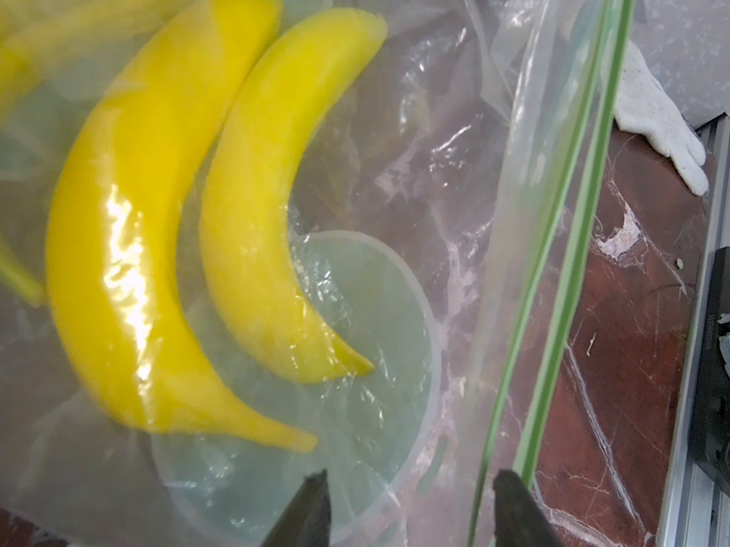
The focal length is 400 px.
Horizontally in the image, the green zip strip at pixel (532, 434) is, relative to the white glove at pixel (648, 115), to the left.
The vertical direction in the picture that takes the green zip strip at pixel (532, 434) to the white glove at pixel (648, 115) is up.
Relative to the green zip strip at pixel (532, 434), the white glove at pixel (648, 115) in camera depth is farther.
